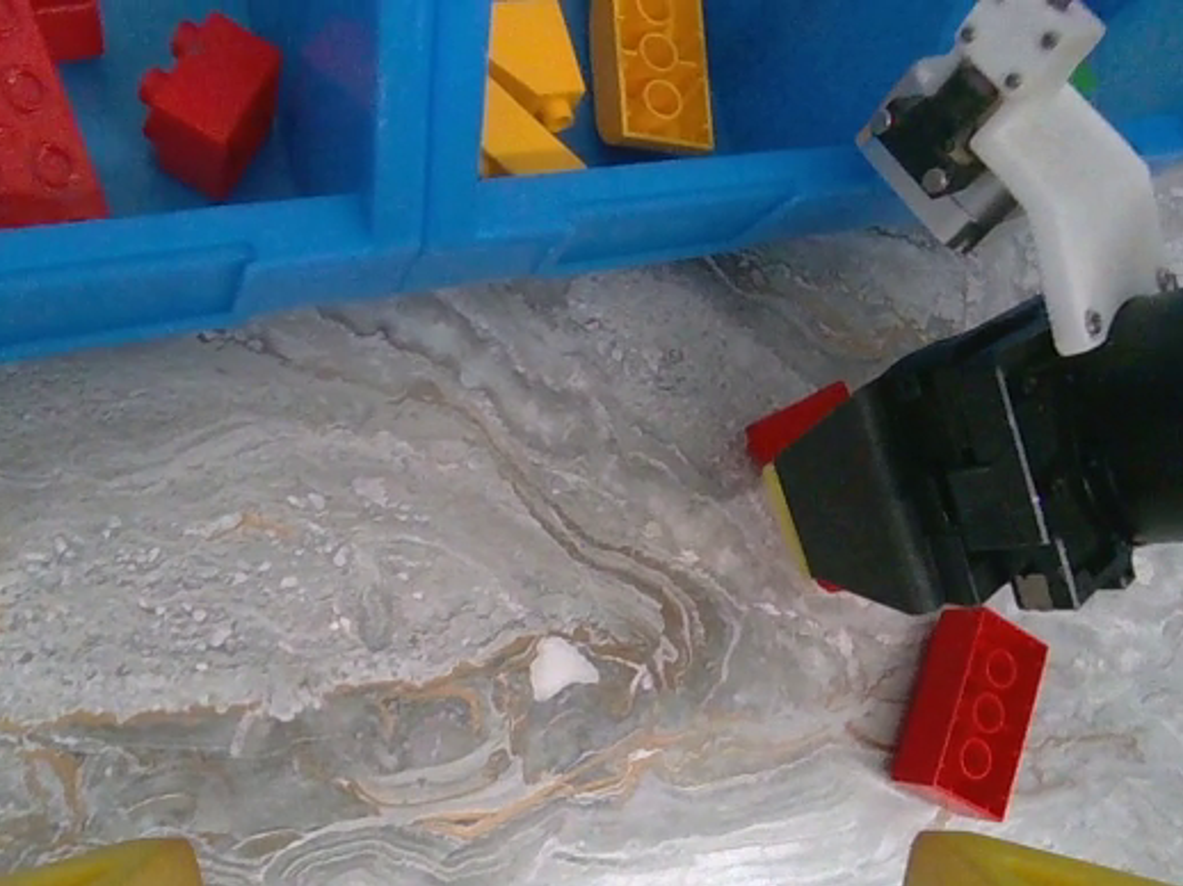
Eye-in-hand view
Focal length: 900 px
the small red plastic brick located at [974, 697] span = 0.07 m
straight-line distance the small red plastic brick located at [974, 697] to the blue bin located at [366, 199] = 0.24 m
